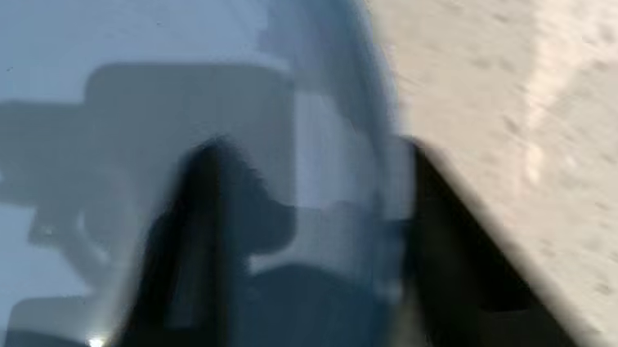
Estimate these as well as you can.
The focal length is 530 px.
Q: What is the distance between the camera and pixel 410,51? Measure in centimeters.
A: 13.5 cm
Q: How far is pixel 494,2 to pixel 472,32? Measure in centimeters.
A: 1.0 cm
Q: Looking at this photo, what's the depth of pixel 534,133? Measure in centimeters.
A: 13.5 cm
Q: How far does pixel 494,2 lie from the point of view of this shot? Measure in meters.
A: 0.137 m
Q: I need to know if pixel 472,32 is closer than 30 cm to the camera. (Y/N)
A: Y
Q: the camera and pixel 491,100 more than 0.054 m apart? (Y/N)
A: Y
